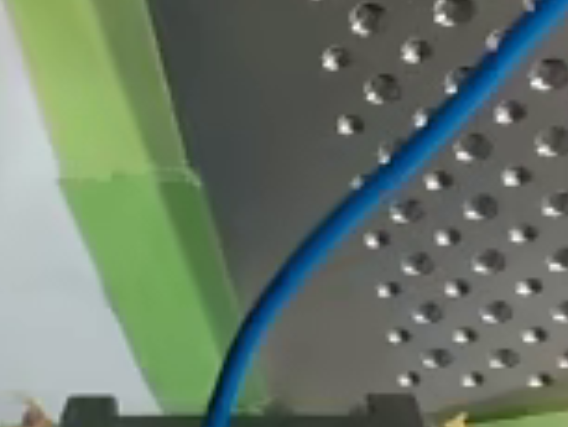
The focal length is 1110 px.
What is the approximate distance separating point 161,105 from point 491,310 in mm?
117

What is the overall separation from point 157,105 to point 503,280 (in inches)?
4.35

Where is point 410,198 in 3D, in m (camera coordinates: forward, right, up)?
(0.313, 0.035, 0.004)

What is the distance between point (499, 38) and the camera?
0.901ft

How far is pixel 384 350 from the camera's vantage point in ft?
1.167

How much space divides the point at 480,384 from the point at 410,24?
13.2 centimetres

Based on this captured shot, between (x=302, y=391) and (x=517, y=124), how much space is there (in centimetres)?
13.2

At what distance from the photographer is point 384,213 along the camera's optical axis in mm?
318

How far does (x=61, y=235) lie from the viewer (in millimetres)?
350

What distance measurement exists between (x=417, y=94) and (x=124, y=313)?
0.134 metres

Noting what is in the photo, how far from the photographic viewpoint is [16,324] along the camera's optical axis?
38.7 cm

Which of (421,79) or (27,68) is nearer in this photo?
(421,79)

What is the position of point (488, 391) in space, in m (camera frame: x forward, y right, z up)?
(0.359, 0.065, -0.057)

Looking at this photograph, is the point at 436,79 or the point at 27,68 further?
the point at 27,68

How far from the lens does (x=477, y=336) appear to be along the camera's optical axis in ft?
1.126

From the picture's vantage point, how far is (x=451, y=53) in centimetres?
28.1

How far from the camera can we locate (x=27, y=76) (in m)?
0.310

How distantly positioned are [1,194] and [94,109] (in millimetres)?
52

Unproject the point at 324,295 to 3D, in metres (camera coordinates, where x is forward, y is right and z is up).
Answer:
(0.344, 0.013, -0.025)

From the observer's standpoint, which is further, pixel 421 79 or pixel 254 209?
pixel 254 209

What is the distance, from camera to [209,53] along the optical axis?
29.4 cm
